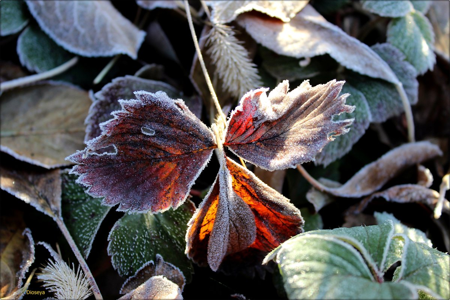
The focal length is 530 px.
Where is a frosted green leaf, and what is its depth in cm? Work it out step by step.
Pixel: (81, 212)
Edges: (65, 171), (88, 255)
Size in the image = √((88 − 65)² + (255 − 171)²) = 87 px
Physical size ≈ 3.1 cm
Depth = focal length × physical size / size in the image = 530 × 3.1 / 87 = 18.9 cm
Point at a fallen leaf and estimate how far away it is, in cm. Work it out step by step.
Pixel: (315, 42)
Edges: (239, 16), (395, 76)
Size in the image = √((395 − 239)² + (76 − 16)²) = 167 px
Physical size ≈ 6.3 cm
Depth = focal length × physical size / size in the image = 530 × 6.3 / 167 = 20.0 cm
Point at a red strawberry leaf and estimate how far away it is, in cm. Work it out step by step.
Pixel: (146, 154)
Edges: (85, 185), (204, 124)
Size in the image = √((204 − 85)² + (185 − 124)²) = 134 px
Physical size ≈ 4.0 cm
Depth = focal length × physical size / size in the image = 530 × 4.0 / 134 = 15.8 cm
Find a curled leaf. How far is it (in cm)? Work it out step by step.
Pixel: (286, 123)
Edges: (223, 143), (352, 106)
Size in the image = √((352 − 223)² + (143 − 106)²) = 134 px
Physical size ≈ 4.0 cm
Depth = focal length × physical size / size in the image = 530 × 4.0 / 134 = 15.8 cm
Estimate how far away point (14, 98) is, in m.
0.214
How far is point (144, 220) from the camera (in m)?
0.181
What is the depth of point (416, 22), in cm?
21.3
